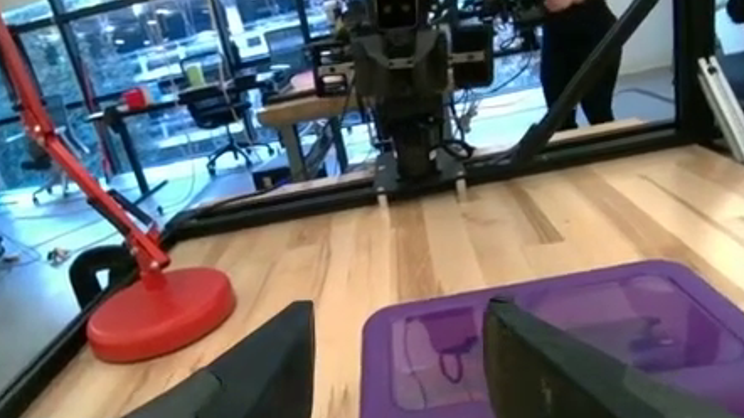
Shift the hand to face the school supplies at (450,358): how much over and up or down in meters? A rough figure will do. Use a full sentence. Centering the claw on the school supplies at (450,358) means moving it 0.05 metres right and 0.12 metres down.
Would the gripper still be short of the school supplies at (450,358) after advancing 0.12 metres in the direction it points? yes
